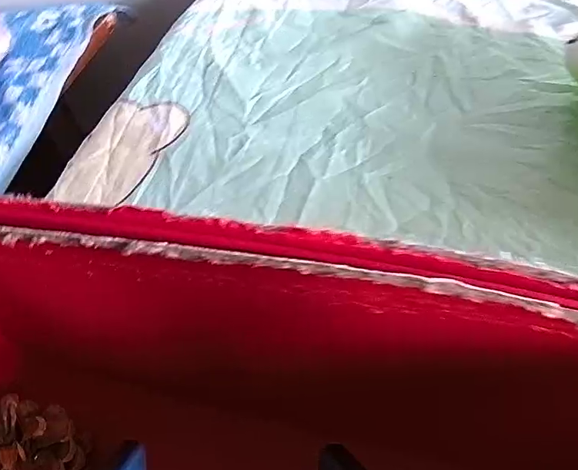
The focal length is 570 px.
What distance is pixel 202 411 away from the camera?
0.837 feet

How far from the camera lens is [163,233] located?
0.152 metres

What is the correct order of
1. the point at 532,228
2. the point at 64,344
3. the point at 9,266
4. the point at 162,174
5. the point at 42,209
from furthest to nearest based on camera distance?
the point at 162,174 > the point at 532,228 > the point at 64,344 > the point at 9,266 > the point at 42,209

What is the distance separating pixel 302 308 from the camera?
0.157m

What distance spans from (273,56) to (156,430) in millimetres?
287

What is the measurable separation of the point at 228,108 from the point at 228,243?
0.848ft

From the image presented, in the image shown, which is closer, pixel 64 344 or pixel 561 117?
pixel 64 344

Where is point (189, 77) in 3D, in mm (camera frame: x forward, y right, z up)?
(418, -72, 120)

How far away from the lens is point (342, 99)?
382 millimetres

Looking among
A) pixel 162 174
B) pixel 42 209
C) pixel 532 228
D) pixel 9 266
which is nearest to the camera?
pixel 42 209

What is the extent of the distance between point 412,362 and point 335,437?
94 millimetres

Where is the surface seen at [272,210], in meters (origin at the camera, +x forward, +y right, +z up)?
(0.328, -0.009, 0.014)

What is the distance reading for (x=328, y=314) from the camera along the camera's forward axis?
15.7 centimetres

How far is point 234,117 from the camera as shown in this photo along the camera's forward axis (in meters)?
0.382

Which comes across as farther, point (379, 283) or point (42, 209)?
point (42, 209)

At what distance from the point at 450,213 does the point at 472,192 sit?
0.073 ft

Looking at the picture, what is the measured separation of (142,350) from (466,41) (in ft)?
1.114

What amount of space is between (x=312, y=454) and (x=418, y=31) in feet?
1.083

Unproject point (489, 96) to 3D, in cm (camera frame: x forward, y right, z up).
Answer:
(37.4, 13.8, 9.7)

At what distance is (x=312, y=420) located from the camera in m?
0.232

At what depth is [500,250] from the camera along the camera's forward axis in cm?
29.8

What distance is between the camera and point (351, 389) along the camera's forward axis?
195 mm

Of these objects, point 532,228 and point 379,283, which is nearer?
point 379,283
